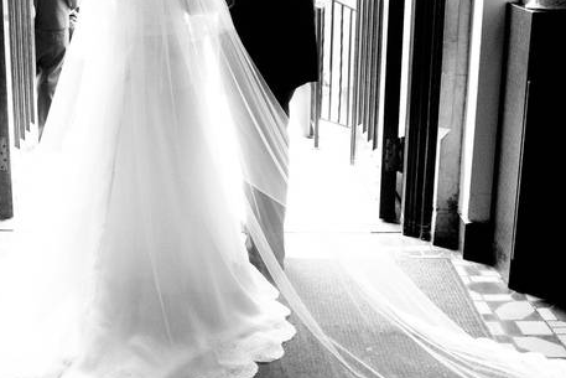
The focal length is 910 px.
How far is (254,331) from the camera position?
3.07 m

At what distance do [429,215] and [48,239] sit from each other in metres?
1.94

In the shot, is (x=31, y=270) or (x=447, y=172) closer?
(x=31, y=270)

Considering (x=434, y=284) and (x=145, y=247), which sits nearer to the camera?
(x=145, y=247)

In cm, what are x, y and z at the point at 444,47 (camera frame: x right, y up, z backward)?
(70, 62, -400)

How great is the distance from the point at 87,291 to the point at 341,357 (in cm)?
85

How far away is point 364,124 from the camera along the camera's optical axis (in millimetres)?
5175

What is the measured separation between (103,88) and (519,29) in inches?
65.6

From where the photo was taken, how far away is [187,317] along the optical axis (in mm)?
2906

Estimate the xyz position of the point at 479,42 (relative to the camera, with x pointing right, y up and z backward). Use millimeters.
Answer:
(816, 608, -3801)

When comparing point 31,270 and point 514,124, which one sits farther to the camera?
point 514,124

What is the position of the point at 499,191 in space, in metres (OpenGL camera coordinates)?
(0.91, -0.01, -3.90)

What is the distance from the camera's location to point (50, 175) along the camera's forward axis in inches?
117

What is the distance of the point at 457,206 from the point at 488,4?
3.05 ft

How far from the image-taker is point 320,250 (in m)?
4.11

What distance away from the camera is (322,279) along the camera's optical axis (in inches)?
149

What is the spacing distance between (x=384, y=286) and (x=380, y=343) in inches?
8.1

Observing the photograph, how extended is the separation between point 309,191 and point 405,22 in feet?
3.79

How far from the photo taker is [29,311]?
2944mm

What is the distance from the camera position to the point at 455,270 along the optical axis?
391 cm

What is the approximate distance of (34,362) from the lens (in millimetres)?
2804
